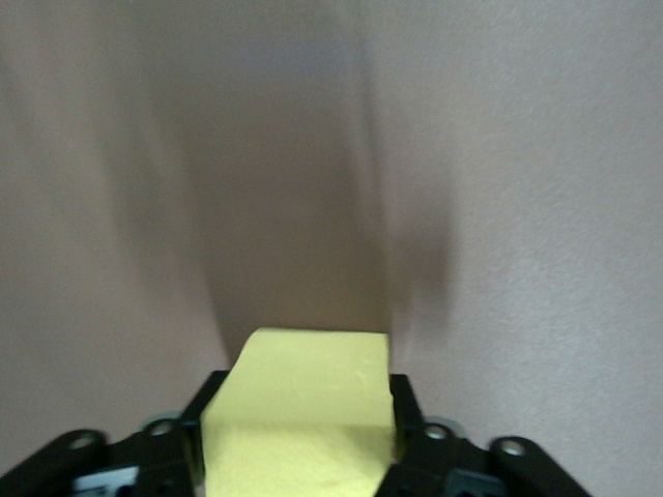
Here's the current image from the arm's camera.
Operator: i need the depth for the point at (546, 21)
Robot: 0.131 m
Operator: i need the depth for the point at (579, 445)
Robot: 0.161 m
Operator: i need the depth for the point at (638, 253)
Robot: 0.141 m
Operator: i need the depth for the point at (155, 266)
Robot: 0.184 m
Operator: i need the depth for the point at (303, 377)
Robot: 0.136 m
Operator: i need the depth for the point at (191, 242)
Robot: 0.178 m
